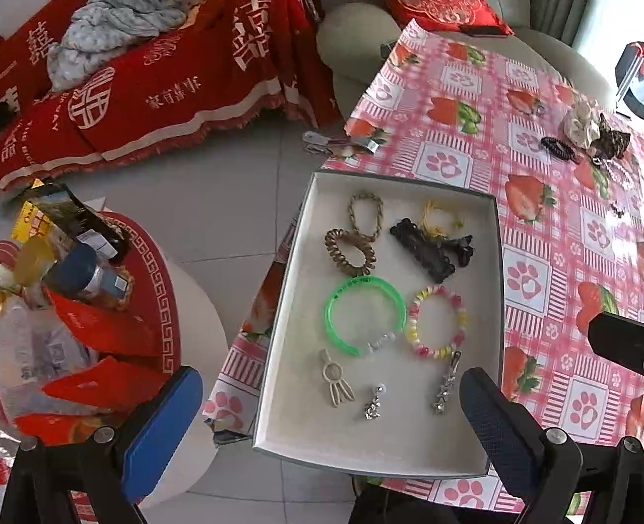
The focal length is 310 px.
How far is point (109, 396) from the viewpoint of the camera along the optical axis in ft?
1.131

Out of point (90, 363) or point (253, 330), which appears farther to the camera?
point (90, 363)

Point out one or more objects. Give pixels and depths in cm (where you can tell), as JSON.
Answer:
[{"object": "tablecloth", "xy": [554, 248], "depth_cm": 31.0}, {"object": "beaded bracelet", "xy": [436, 321]}, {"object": "black clip", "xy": [423, 248], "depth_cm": 31.3}, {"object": "green bangle", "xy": [365, 313]}, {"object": "tray", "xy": [428, 465], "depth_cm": 23.1}]

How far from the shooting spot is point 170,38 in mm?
829

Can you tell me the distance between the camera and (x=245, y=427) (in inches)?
10.29

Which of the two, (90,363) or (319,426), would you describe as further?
(90,363)

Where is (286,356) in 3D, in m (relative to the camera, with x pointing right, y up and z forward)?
(-0.034, -0.090, 0.289)

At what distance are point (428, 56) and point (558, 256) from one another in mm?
445

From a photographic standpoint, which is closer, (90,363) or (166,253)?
(90,363)

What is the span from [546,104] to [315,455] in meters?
0.679

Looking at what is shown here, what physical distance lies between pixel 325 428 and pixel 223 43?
3.427 ft

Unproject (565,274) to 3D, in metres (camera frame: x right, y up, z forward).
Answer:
(0.297, -0.010, 0.296)

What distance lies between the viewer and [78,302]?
41.3 centimetres

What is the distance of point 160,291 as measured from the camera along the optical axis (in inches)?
21.96

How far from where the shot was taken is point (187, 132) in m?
1.044

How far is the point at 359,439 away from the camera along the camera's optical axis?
250 millimetres

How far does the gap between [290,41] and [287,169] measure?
1.487ft

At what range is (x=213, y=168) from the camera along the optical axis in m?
1.105
